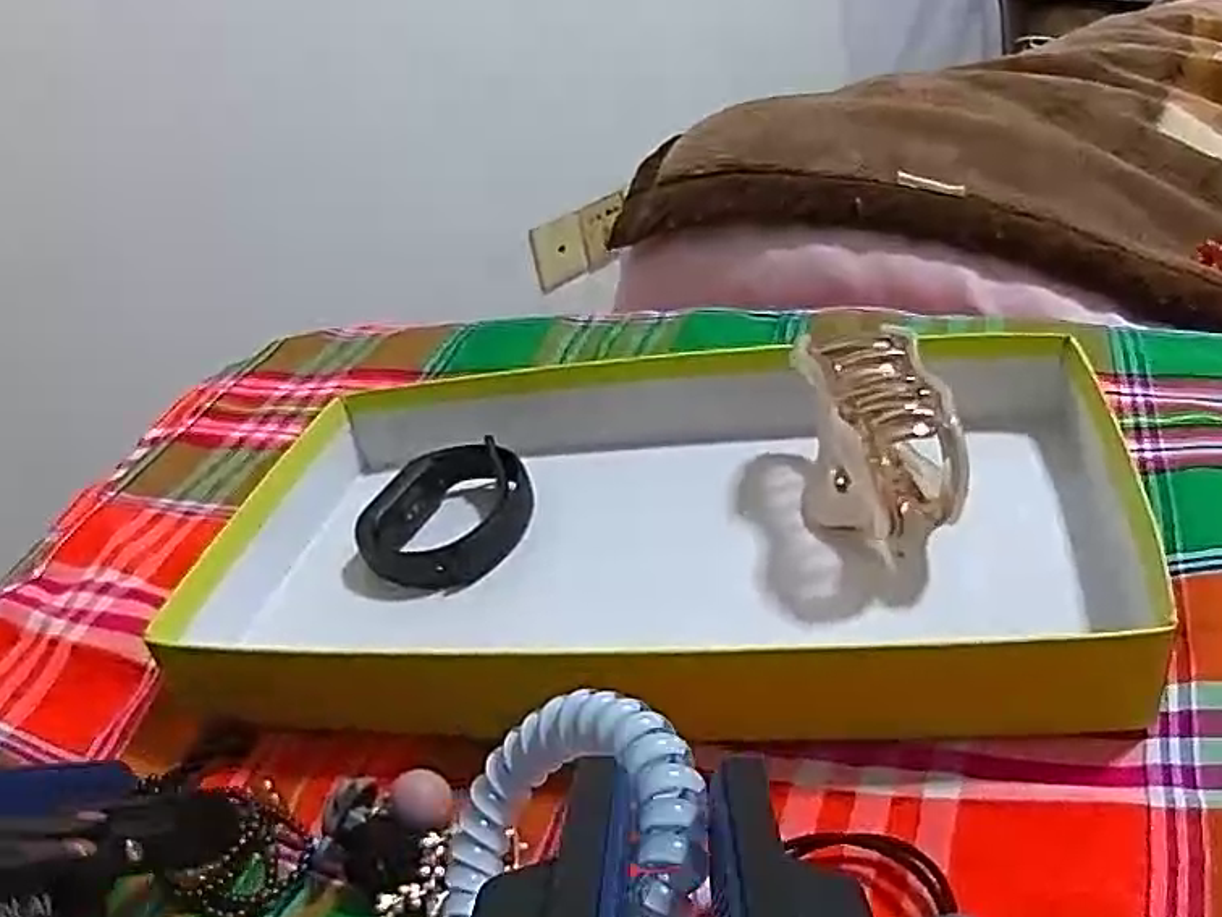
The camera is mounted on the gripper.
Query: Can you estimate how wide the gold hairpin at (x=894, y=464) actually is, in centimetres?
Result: 3.8cm.
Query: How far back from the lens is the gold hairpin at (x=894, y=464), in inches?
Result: 10.0in.
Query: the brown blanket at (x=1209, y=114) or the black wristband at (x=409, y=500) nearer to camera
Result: The black wristband.
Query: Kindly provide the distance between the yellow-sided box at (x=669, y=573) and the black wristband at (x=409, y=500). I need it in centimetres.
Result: 10.0cm.
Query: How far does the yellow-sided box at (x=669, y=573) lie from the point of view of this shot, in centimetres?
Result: 29.9cm.
